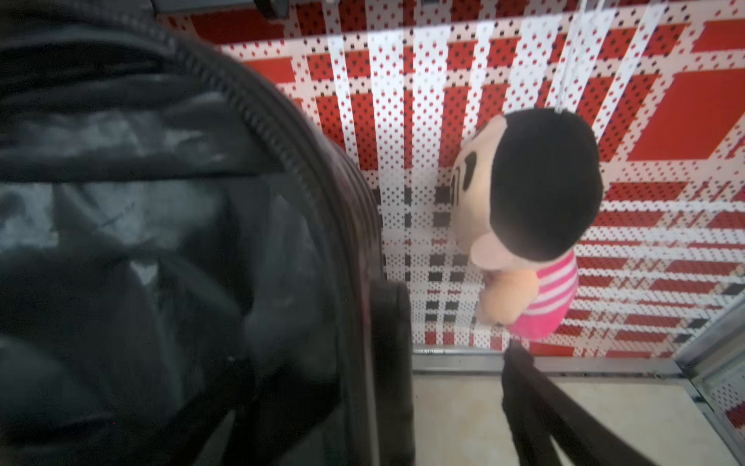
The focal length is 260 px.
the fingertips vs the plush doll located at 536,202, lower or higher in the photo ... Lower.
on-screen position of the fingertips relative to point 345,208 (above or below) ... Below.
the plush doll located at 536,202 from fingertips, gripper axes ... 9.8cm to the right, 3.2cm up, 8.7cm forward.
